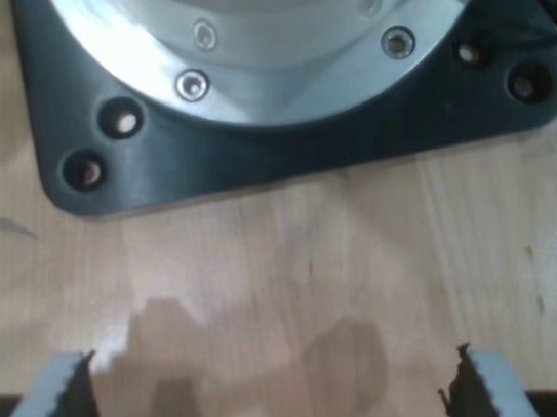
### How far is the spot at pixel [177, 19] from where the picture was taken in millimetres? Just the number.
155

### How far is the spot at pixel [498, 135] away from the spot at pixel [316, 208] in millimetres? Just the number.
52

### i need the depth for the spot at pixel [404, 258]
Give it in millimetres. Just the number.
171

